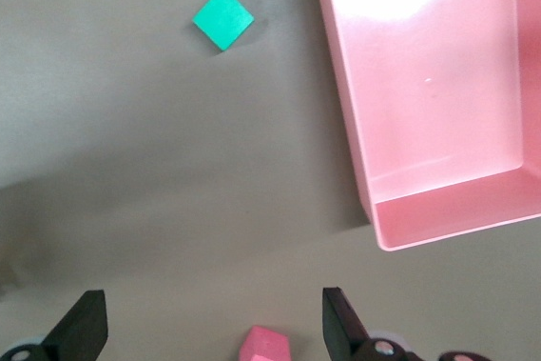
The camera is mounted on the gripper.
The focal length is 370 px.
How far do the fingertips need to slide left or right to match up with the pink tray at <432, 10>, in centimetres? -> 24.3 cm to the right or so.
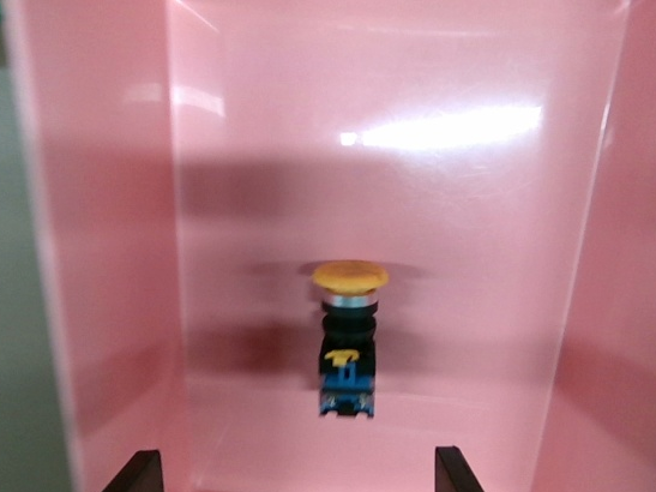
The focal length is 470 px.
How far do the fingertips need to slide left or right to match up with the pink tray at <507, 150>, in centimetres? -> 10.1 cm to the right or so.
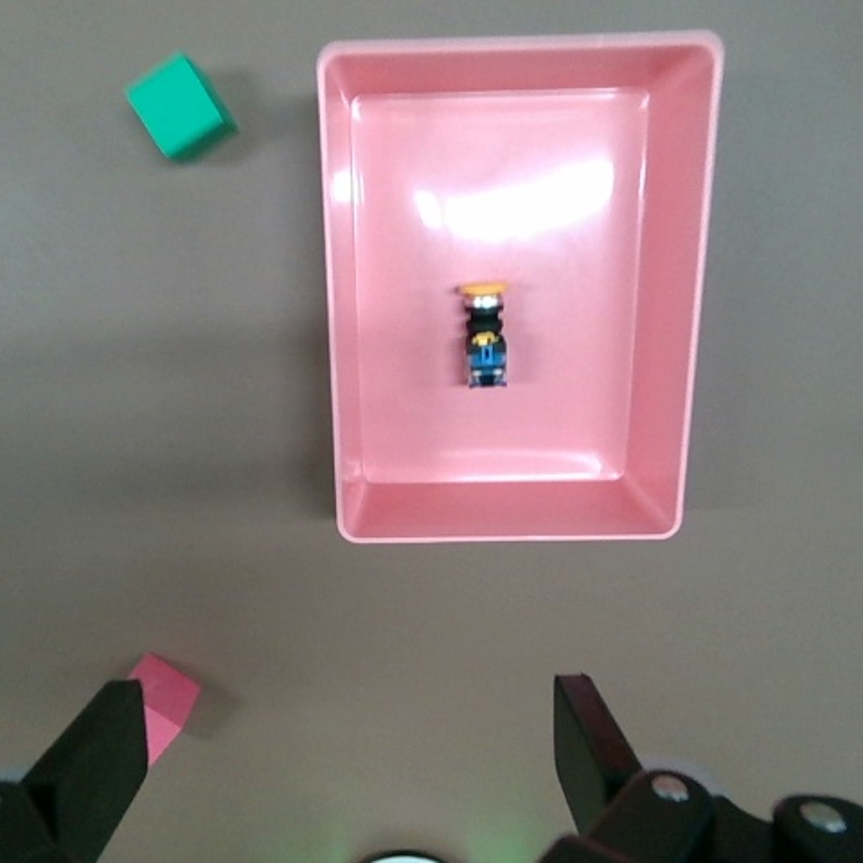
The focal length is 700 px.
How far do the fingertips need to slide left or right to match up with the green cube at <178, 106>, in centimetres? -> 13.3 cm to the left or so.
